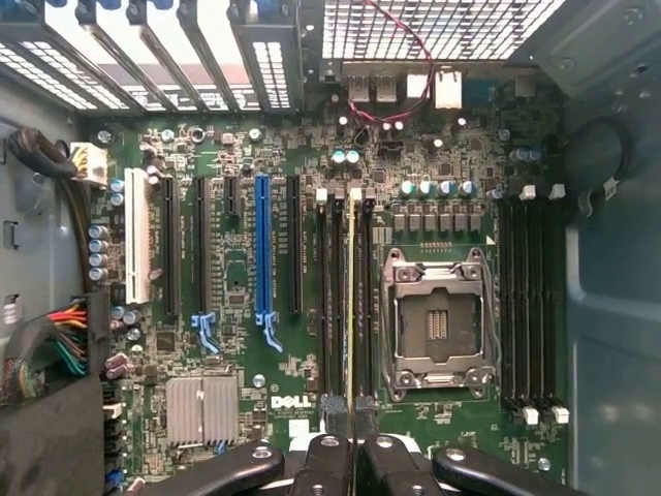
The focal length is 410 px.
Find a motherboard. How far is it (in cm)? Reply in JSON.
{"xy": [292, 262], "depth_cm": 27.1}
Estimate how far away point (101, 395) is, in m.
0.247
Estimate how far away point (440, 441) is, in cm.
28.0
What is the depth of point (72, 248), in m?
0.264
